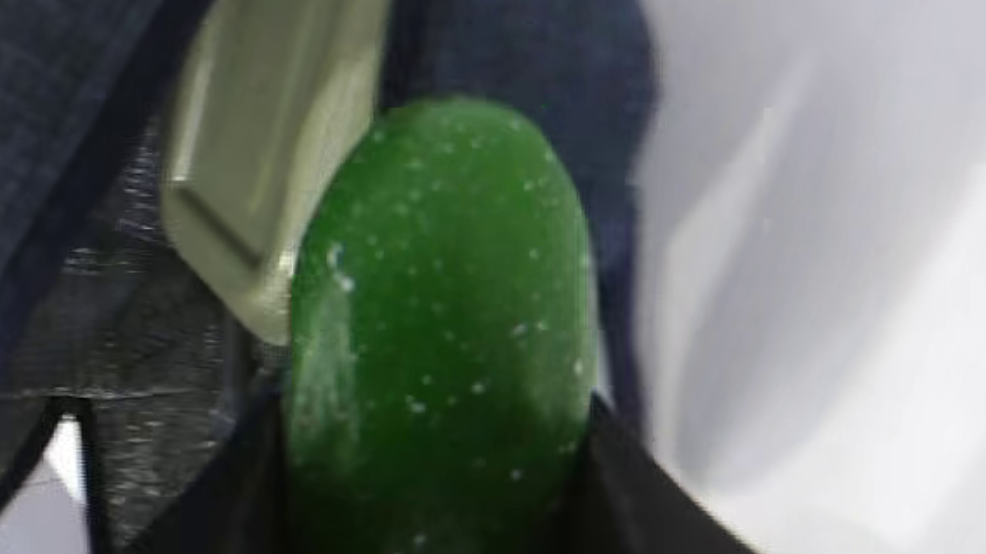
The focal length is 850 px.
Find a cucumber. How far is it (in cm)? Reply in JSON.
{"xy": [443, 367], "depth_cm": 8.6}
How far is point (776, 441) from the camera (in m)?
0.217
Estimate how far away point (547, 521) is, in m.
0.097
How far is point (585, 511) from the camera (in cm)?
9.4
